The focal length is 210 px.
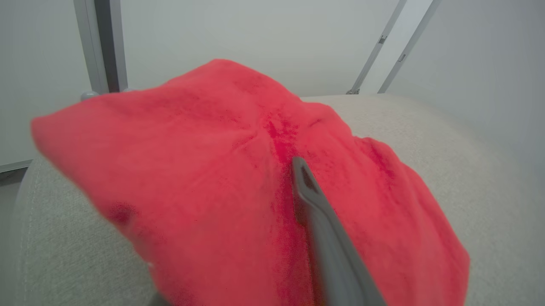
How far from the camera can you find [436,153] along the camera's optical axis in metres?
0.363

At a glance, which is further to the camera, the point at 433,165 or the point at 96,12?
the point at 96,12

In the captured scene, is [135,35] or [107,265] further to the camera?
[135,35]

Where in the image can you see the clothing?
(191, 170)

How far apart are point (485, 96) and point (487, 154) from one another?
473 millimetres

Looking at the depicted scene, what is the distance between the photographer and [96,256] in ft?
0.476

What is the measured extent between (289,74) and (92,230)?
2.284 feet

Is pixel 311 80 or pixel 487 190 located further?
pixel 311 80

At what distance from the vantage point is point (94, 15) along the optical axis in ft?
1.185

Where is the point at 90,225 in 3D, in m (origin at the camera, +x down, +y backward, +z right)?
(0.062, -0.163, -0.148)

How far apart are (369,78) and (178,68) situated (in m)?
0.872

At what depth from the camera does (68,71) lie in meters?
0.388

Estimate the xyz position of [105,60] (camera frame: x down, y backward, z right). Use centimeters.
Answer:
(-18.6, -41.6, -34.5)

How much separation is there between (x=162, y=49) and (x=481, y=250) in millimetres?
636

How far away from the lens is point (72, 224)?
16.5cm

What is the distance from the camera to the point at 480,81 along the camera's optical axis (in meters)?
0.712

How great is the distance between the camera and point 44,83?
14.72 inches

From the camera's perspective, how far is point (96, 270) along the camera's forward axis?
0.138 metres
